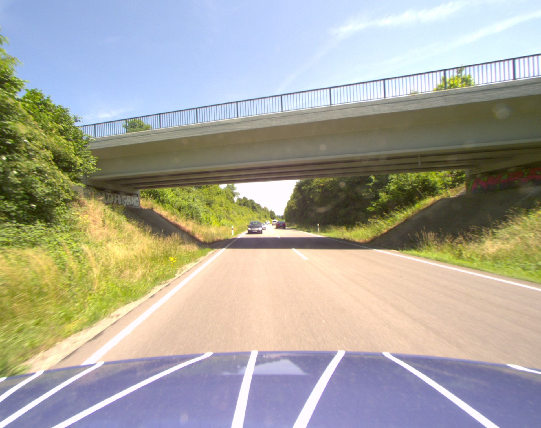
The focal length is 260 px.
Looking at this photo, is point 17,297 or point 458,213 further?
point 458,213

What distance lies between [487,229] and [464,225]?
175 centimetres

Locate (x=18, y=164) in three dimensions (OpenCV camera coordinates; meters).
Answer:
(-8.45, -1.64, 8.11)

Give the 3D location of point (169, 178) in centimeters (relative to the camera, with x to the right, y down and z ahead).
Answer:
(-761, -259, 1876)

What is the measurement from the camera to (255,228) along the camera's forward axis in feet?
99.1

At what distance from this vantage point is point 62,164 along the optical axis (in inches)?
459

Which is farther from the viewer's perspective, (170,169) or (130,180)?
(130,180)

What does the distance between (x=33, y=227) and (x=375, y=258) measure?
13.0 metres

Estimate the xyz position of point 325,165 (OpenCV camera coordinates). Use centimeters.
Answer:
(339, -308, 1677)

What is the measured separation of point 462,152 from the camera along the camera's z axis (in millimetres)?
13300

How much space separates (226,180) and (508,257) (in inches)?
652

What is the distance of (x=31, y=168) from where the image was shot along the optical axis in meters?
8.03

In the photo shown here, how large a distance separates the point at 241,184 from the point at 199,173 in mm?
5059

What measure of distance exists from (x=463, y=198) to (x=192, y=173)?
1840cm

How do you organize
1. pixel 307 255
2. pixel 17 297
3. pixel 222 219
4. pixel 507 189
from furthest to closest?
pixel 222 219 > pixel 507 189 > pixel 307 255 > pixel 17 297

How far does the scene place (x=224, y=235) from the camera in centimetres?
2618

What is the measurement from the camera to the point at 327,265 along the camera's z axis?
30.3ft

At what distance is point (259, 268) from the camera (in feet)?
29.0

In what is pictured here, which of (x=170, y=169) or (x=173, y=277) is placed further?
(x=170, y=169)

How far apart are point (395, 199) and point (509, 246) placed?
54.8 feet

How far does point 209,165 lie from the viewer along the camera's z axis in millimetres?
15949

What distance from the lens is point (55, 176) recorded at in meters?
9.21

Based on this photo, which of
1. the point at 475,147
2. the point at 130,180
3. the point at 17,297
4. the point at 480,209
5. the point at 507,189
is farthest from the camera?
the point at 130,180
